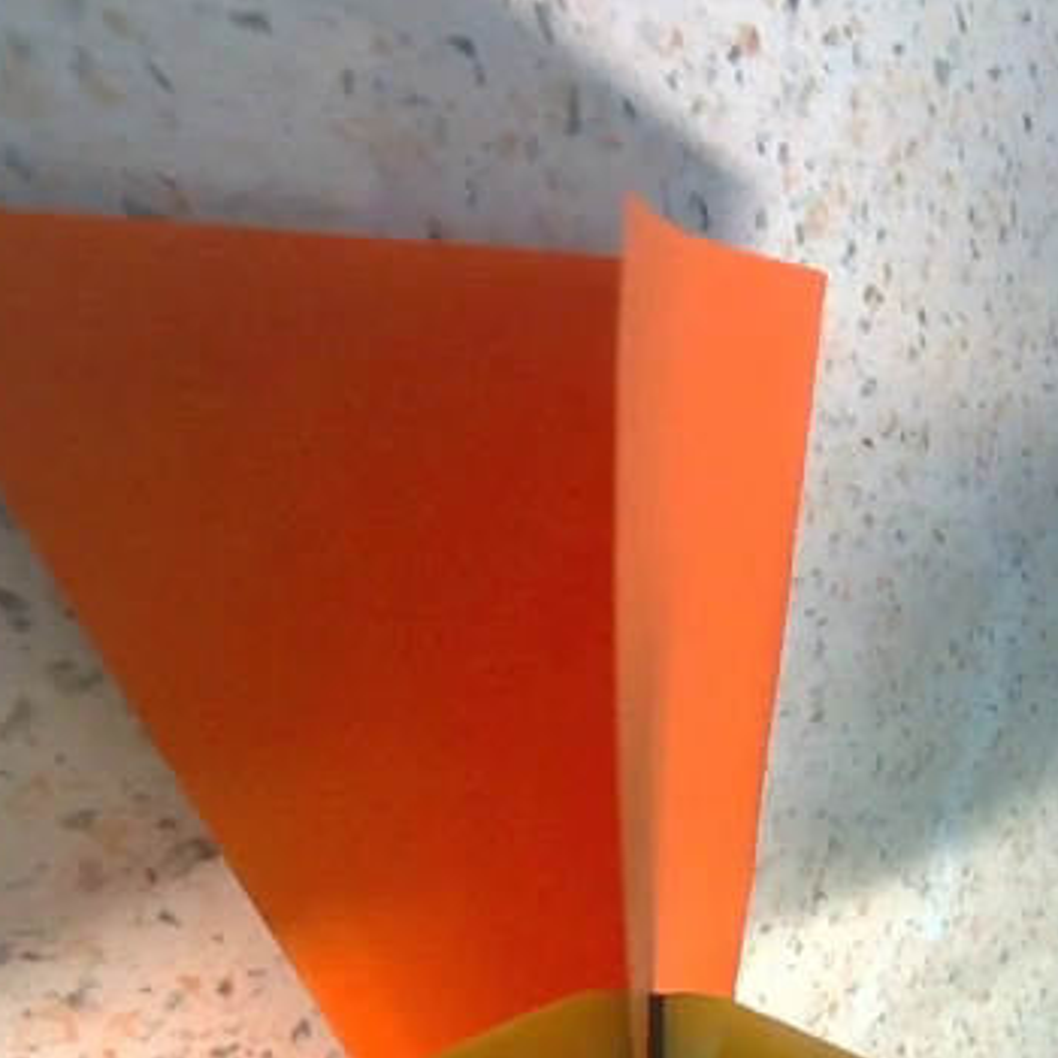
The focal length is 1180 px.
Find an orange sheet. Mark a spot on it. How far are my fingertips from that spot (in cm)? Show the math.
Where the fingertips would meet: at (650, 1056), depth ≈ 9.3 cm
Orange sheet: at (315, 482), depth ≈ 9.6 cm
Forward = object depth - fingertip depth = 9.6 - 9.3 = 0.3 cm
Right of the fingertips ≈ -2.7 cm
Down from the fingertips ≈ -4.6 cm
Straight-line distance = sqrt(forward^2 + right^2 + down^2) = sqrt(0.3^2 + (-2.7)^2 + (-4.6)^2) = 5.3 cm
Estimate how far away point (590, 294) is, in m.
0.108
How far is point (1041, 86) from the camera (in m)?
0.180
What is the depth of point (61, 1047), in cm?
10.2
